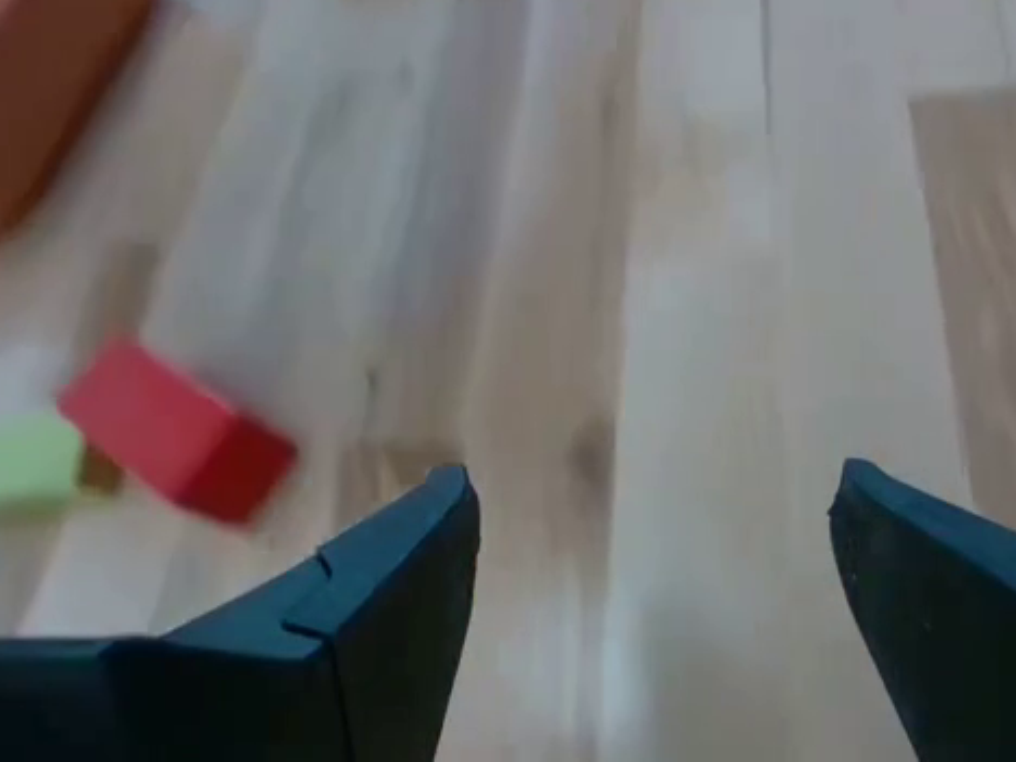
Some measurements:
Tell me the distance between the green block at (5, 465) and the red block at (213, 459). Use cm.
9.1cm.

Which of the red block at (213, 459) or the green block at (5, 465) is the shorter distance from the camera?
The red block.

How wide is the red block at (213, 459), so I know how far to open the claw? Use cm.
2.8cm.

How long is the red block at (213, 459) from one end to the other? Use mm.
68mm.

